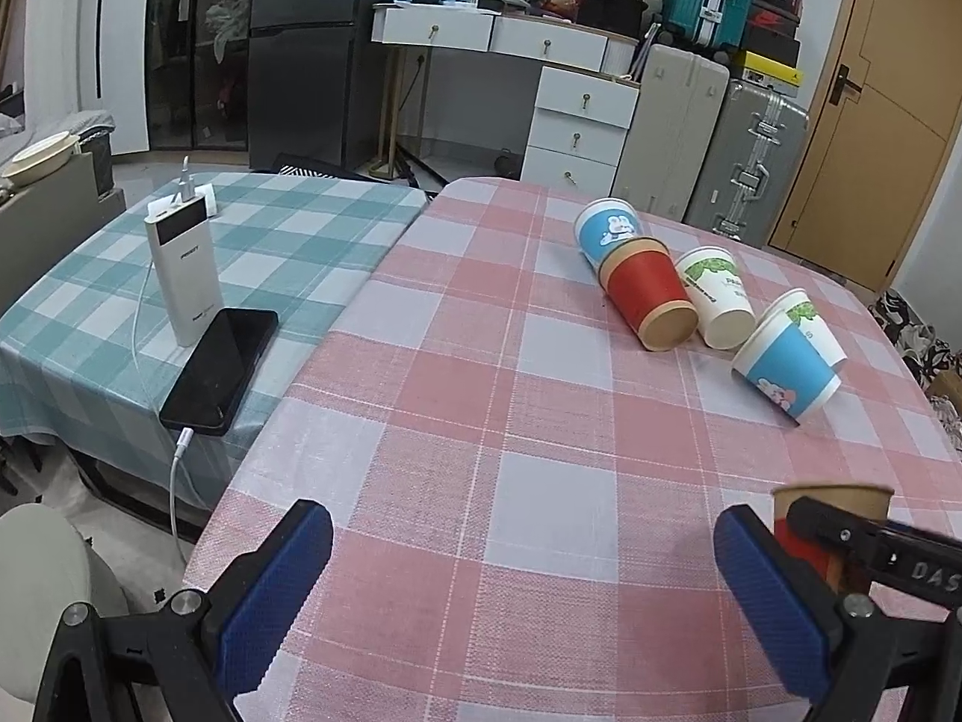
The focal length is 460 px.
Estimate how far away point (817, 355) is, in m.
0.330
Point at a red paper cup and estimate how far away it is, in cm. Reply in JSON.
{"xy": [639, 279], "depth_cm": 37.2}
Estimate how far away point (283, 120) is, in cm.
150.0
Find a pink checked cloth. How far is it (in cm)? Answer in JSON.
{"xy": [519, 629], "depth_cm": 19.7}
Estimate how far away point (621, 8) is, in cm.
120.2
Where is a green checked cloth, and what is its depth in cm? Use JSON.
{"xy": [299, 245], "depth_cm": 57.5}
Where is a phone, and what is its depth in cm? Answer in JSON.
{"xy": [204, 400], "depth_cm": 34.3}
